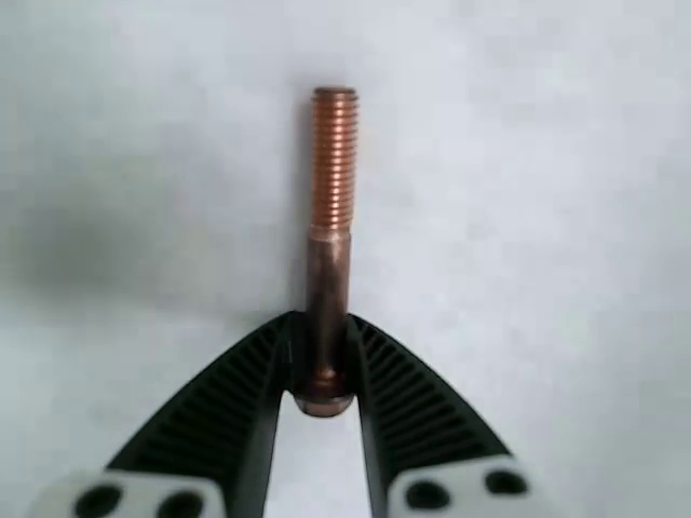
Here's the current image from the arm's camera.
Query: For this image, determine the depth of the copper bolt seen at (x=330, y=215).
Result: 116 mm.
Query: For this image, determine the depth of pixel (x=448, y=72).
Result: 105 mm.
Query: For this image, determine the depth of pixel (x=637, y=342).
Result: 141 mm.
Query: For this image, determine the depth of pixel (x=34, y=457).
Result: 163 mm.
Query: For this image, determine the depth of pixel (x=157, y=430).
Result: 90 mm.
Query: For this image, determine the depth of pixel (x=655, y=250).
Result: 126 mm.
